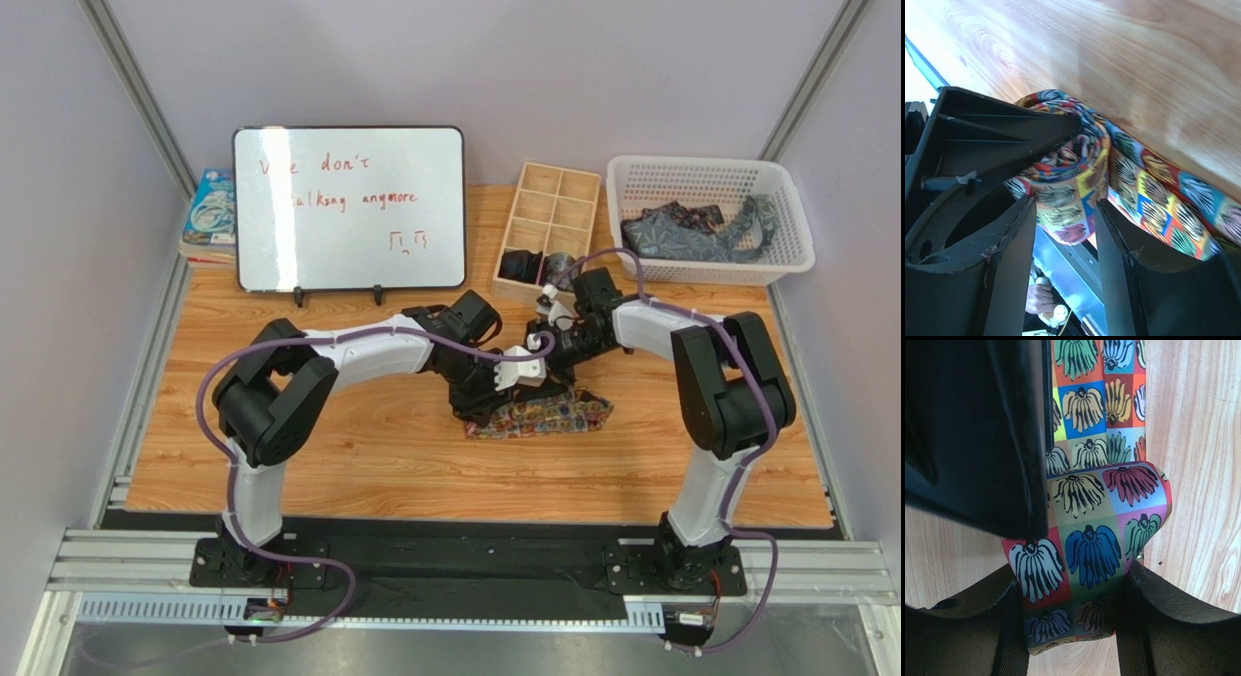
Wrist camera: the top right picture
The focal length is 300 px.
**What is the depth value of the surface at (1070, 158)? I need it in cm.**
16 cm.

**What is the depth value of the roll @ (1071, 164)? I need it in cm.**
16 cm.

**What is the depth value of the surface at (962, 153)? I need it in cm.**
15 cm.

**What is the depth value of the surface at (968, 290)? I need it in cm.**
5 cm.

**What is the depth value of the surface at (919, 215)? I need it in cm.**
12 cm.

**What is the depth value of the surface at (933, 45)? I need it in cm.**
44 cm.

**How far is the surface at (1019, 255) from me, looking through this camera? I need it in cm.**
10 cm.

